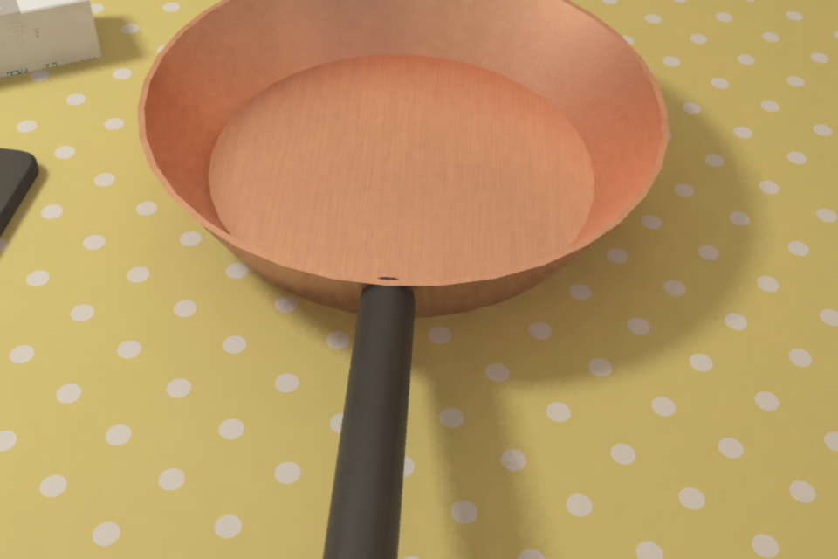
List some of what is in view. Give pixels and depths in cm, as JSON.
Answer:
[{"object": "pan", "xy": [400, 175], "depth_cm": 51.6}]

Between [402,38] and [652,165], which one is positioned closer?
[652,165]

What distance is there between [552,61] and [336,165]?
0.426 ft

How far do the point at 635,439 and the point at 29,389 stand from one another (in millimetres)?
239

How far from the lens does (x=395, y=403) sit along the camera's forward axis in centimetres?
35.8

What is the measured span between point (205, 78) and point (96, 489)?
0.730ft

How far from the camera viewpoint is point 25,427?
0.41 m

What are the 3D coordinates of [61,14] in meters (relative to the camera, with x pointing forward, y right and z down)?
(0.554, -0.184, -0.136)

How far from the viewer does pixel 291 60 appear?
0.57m

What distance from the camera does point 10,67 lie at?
562mm

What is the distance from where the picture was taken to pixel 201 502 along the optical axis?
0.39 meters

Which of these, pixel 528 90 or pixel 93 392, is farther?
pixel 528 90

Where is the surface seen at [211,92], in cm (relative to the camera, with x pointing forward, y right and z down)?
(53.2, -10.3, -9.3)

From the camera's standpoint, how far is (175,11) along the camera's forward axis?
0.61 m

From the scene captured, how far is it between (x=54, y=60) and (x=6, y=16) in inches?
1.41

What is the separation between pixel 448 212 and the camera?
49.9cm

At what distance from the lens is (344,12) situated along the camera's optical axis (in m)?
0.57

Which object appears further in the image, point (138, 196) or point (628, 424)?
point (138, 196)
